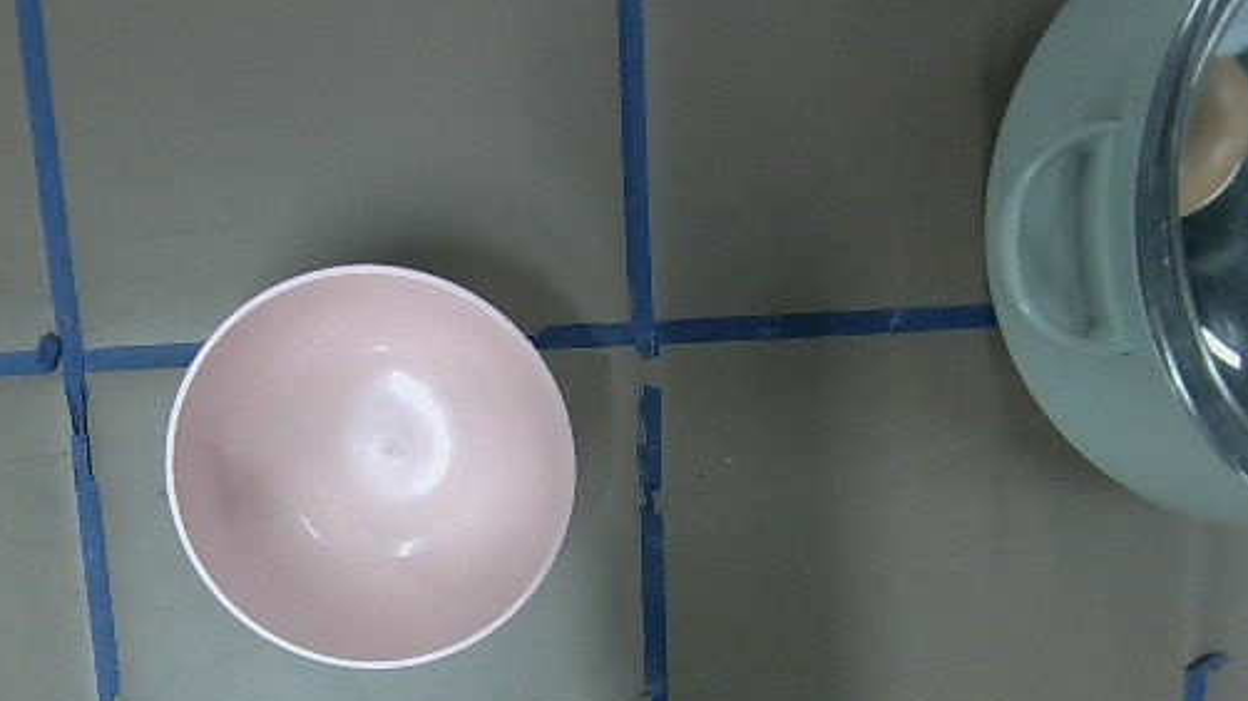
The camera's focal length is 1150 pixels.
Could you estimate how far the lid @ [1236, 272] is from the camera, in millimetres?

approx. 439 mm

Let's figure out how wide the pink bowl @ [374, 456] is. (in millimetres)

approx. 150 mm

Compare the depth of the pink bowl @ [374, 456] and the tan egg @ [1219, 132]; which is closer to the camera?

the tan egg

